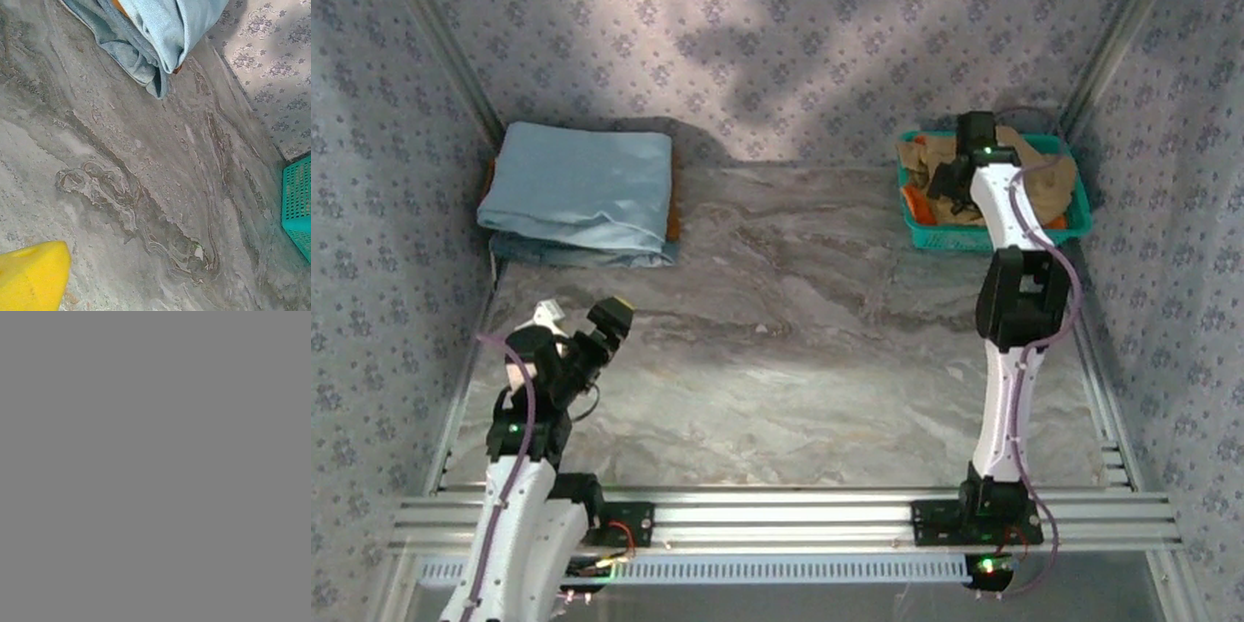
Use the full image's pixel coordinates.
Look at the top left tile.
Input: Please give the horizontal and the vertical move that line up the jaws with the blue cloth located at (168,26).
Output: left: 3 cm and up: 8 cm
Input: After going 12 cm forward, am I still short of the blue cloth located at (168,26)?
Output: yes
